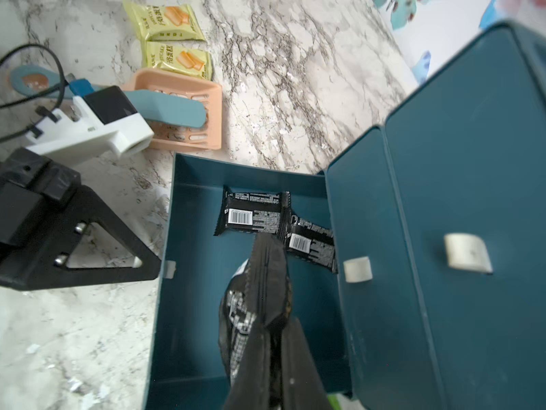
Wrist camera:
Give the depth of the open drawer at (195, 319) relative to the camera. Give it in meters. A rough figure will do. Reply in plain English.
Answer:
Estimated at 0.22 m.
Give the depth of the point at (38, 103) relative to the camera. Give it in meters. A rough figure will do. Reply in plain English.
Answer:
Estimated at 0.22 m.
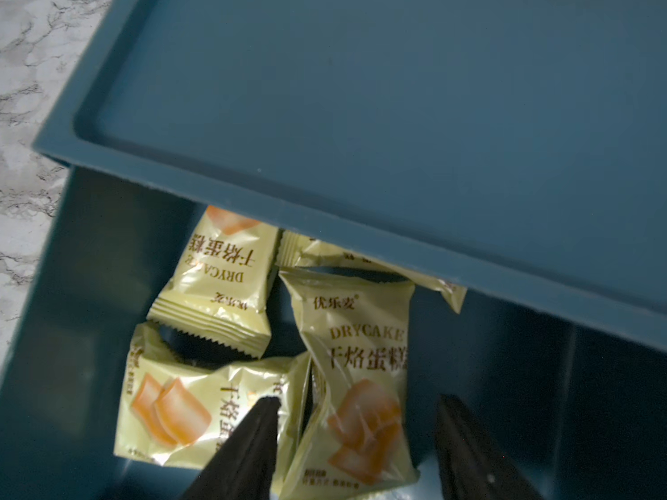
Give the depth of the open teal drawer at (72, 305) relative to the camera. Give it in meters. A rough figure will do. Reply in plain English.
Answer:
Estimated at 0.11 m.
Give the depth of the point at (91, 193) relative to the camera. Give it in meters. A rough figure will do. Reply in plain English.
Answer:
Estimated at 0.10 m.
